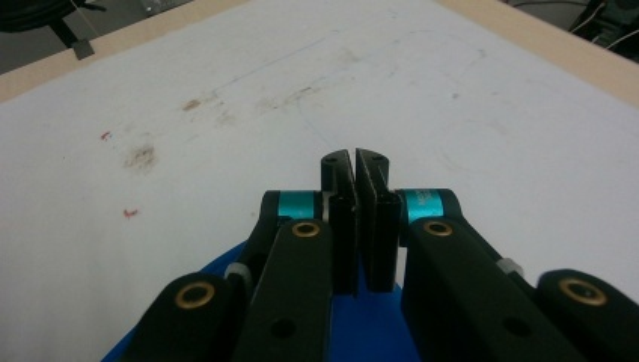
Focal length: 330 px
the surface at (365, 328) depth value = 0.174 metres
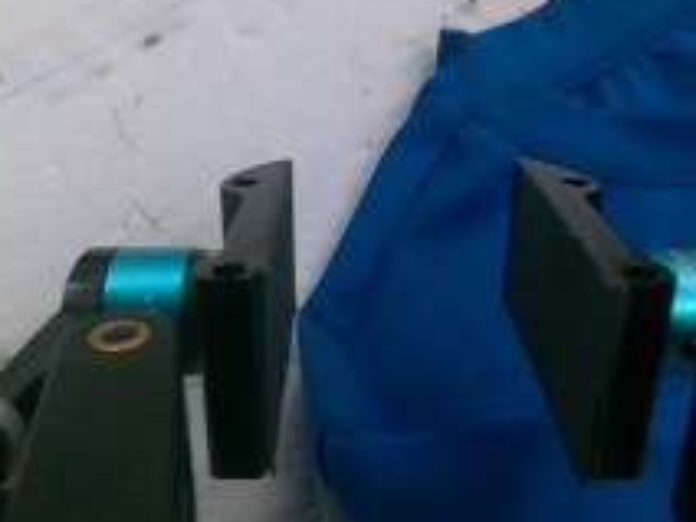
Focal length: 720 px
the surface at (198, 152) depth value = 0.134 metres
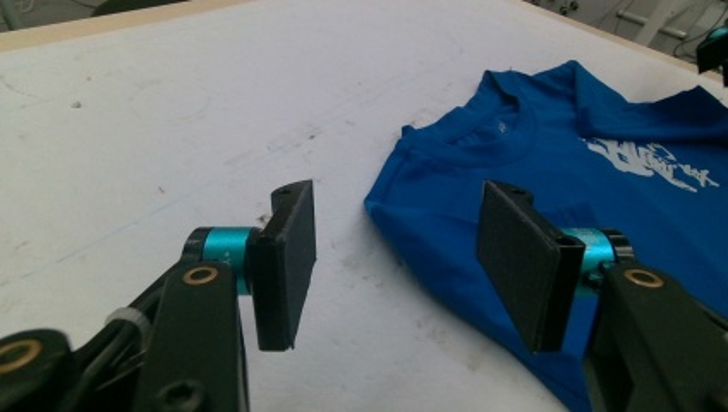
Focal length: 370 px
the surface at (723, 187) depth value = 0.266 metres
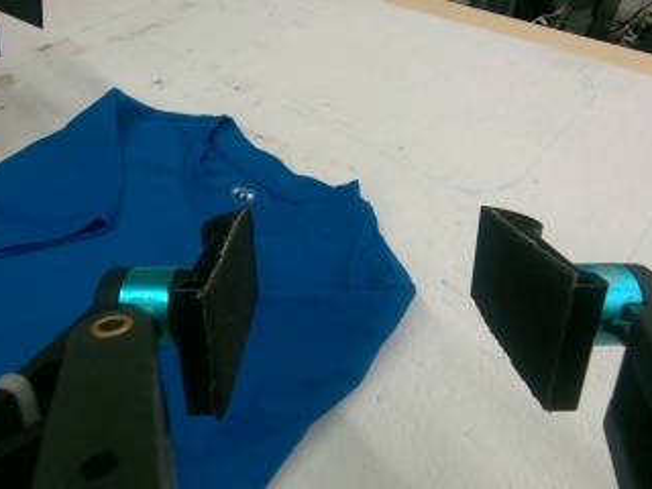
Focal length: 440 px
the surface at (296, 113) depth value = 0.336 metres
